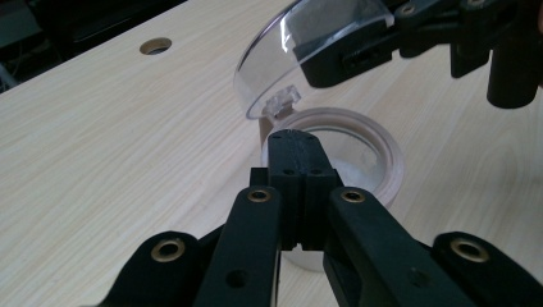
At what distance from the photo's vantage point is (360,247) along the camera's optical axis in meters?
0.056

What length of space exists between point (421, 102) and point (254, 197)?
0.304m

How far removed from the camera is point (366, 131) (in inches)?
6.70

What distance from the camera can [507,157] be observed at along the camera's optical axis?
0.259m

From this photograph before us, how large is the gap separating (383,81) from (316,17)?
10.04 inches

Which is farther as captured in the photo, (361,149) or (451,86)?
(451,86)

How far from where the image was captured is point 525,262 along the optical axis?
0.201m

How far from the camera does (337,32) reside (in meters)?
0.113

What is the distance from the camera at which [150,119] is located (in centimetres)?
32.1

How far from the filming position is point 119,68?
39.3 cm

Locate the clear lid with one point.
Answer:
(307, 47)

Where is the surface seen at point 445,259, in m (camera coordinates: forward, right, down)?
(0.055, 0.035, 0.021)

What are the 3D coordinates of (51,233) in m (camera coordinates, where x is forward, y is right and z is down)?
(0.237, -0.188, 0.070)

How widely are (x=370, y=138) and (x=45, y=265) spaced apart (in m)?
0.265

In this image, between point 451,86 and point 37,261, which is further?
point 451,86

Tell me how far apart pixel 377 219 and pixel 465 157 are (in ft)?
0.838

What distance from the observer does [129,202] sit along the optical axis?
0.252 meters
